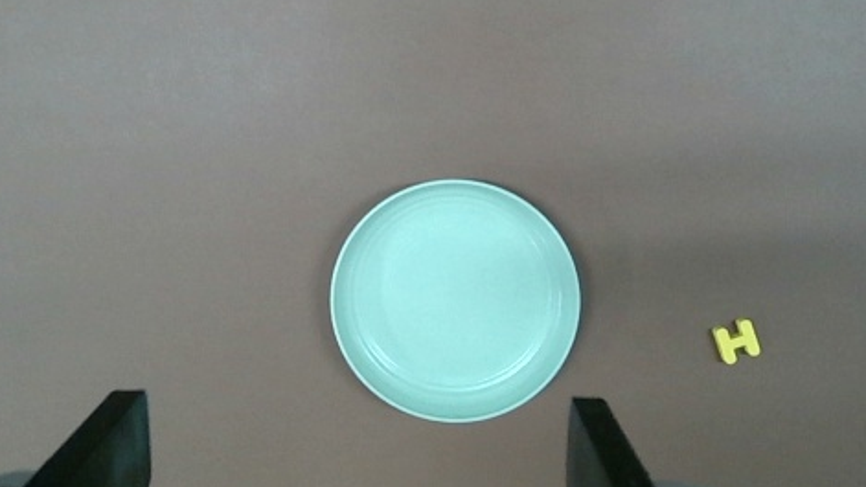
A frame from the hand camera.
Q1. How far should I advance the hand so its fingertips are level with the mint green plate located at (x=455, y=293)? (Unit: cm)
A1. 42.0 cm

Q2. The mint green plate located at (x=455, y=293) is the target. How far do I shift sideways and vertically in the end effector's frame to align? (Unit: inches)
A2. 2.0 in right and 3.2 in down

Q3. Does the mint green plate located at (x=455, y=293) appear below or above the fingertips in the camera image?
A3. above

